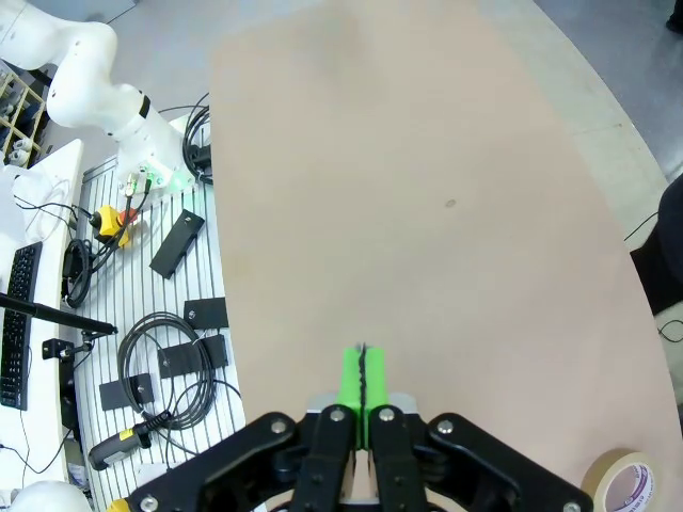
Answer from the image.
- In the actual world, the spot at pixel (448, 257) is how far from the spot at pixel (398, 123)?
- roughly 243 millimeters
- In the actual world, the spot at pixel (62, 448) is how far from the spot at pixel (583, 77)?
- roughly 2513 millimeters
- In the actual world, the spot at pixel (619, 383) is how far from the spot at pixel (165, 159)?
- roughly 949 millimeters
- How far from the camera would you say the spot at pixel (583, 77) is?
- roughly 1537 millimeters
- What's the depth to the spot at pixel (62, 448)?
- roughly 606 millimeters
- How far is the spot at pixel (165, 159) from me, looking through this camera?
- roughly 781 millimeters
